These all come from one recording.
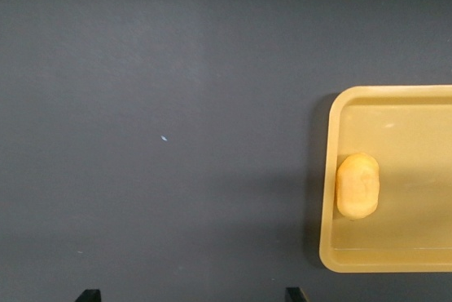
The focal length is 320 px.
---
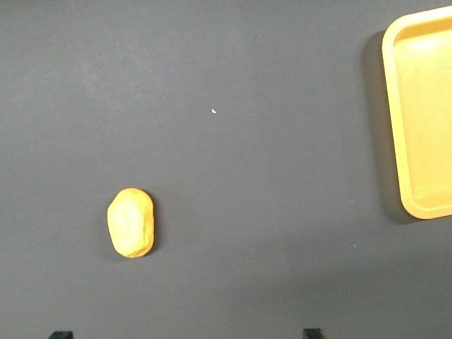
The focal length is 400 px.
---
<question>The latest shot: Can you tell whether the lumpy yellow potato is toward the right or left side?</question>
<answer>left</answer>
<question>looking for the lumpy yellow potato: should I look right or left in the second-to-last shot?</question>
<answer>right</answer>
